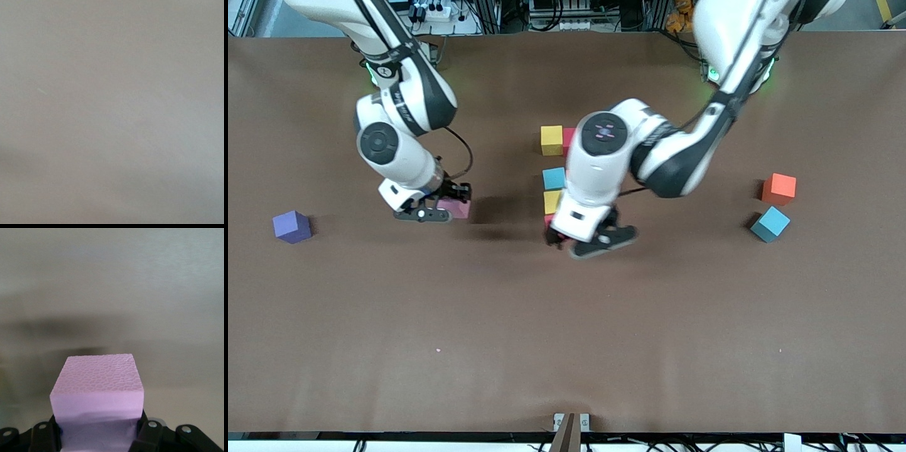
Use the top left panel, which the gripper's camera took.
How far from the camera would you say pixel <193, 40> is? Roughly is fine. Say it as you would aloud.
fifteen inches
Give me the range from the camera to pixel <72, 164>. Roughly is fine. Say it as you would aloud.
fourteen inches
Say the depth of pixel <39, 191>. Roughly is fine. Say it as you would aloud.
fourteen inches
What distance is there between pixel <64, 5> and pixel <148, 91>? Roughly is fine. Say it as you would aloud.
six inches
Quick sanity check: pixel <69, 72> more than 30 inches out from the camera? True or false?
false
